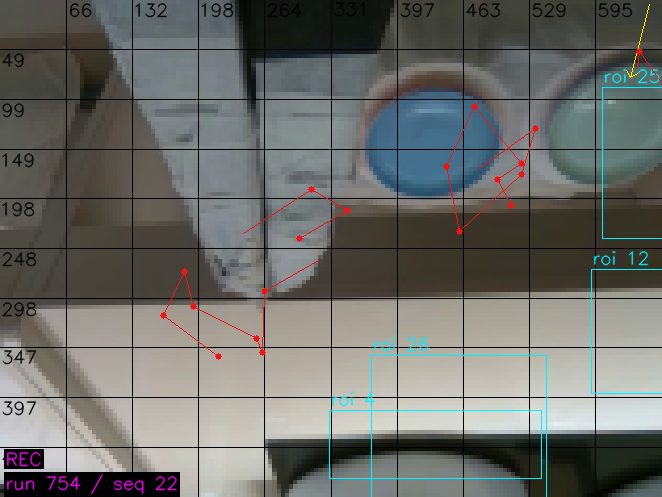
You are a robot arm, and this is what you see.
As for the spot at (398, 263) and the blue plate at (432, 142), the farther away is the blue plate at (432, 142).
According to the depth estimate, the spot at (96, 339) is 483 millimeters from the camera.
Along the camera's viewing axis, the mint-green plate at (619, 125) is 816 millimeters out.
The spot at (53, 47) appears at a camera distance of 798 millimeters.
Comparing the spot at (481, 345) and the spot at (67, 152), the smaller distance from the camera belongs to the spot at (481, 345).
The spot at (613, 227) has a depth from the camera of 485 millimeters.
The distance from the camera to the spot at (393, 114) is 791 millimeters.
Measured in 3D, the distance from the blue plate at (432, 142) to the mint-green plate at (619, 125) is 269 millimeters.
